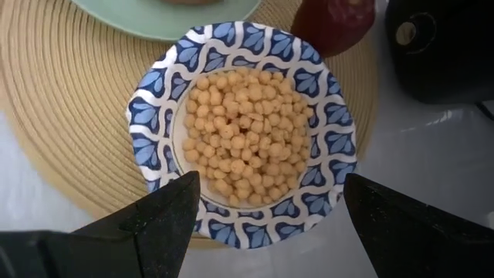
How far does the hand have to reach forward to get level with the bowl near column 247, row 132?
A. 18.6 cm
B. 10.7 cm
B.
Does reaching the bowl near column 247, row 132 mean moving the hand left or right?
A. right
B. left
B.
